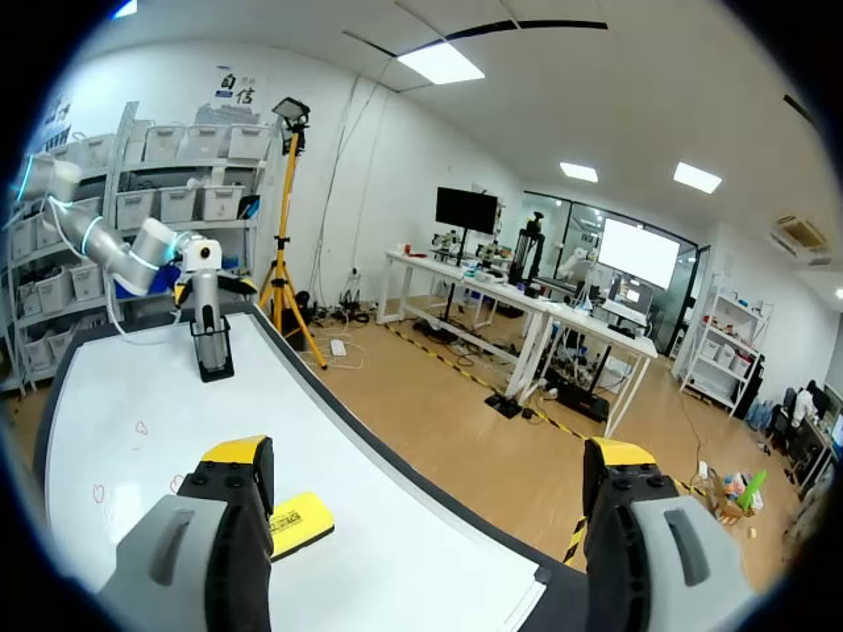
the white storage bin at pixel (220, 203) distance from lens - 131 cm
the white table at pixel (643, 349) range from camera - 129 cm
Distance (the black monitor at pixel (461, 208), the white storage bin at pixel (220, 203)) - 201 cm
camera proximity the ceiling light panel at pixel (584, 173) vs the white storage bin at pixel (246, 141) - The white storage bin
